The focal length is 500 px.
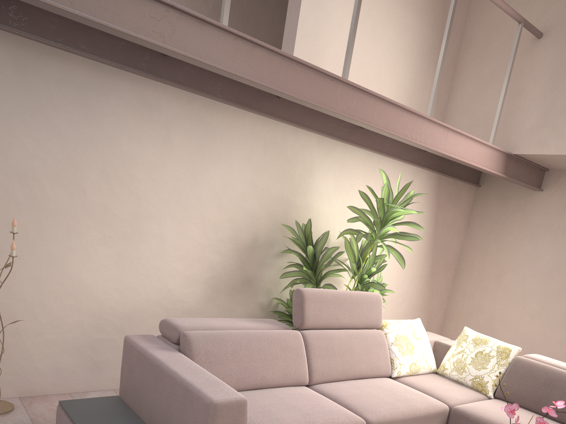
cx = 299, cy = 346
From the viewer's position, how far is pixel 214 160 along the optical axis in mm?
3481

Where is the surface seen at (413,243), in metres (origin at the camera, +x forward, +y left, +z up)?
(5.06, -1.15, 1.03)

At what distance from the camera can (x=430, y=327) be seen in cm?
567

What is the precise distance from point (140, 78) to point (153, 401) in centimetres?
199

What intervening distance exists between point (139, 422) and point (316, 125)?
267 centimetres

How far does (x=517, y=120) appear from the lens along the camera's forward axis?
4.39 m

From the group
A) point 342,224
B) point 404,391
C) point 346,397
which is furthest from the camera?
point 342,224

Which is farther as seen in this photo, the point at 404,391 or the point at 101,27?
the point at 404,391

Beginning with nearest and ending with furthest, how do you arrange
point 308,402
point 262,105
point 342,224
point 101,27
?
point 101,27 < point 308,402 < point 262,105 < point 342,224

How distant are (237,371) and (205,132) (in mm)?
1728

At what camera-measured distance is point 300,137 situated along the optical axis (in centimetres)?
386

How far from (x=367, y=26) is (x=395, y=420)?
324 centimetres

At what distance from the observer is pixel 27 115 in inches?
108

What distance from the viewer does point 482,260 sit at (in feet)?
17.7

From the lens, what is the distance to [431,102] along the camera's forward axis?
12.0ft

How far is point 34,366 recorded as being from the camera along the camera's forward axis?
10.3 ft

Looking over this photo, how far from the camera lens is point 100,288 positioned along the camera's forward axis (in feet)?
10.7

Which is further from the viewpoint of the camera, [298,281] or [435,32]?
[435,32]

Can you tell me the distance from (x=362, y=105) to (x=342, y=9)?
122cm

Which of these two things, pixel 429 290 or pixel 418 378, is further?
pixel 429 290

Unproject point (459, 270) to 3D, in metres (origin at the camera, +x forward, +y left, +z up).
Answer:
(5.63, -1.79, 0.84)

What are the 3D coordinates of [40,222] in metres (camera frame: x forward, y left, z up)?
(2.92, 1.52, 0.72)

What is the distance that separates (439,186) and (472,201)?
0.64m
